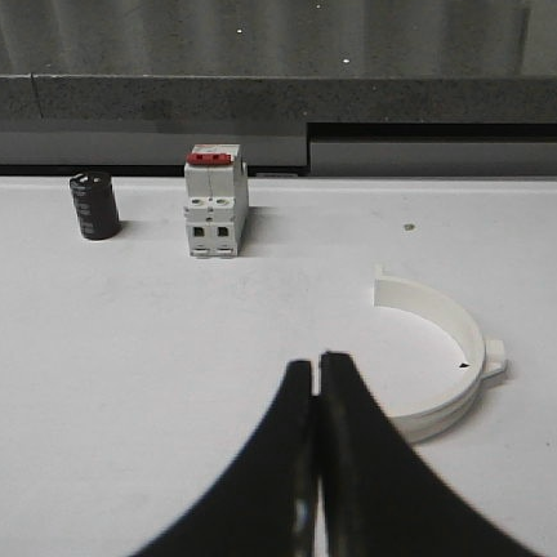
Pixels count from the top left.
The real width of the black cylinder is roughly 3 cm.
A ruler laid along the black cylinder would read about 5 cm.
